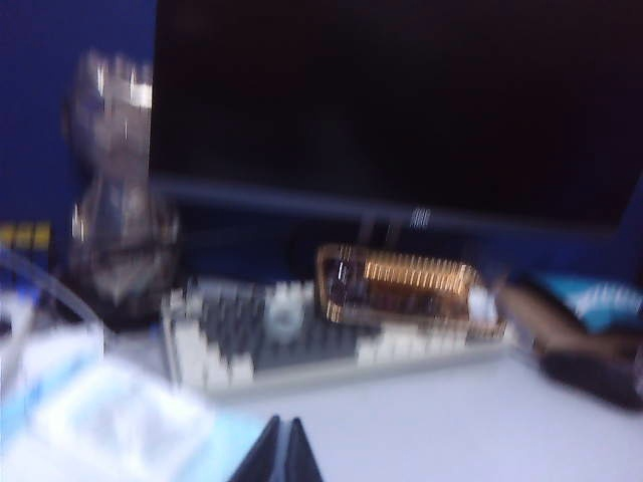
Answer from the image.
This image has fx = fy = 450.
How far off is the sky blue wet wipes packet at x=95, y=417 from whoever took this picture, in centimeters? Roughly 33.7 cm.
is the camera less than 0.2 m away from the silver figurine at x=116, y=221 No
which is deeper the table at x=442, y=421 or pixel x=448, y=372 Pixel x=448, y=372.
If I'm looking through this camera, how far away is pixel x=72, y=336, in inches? About 19.5 in.
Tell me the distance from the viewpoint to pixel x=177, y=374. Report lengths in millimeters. Maybe 448 mm.
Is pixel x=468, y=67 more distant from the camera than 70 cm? No
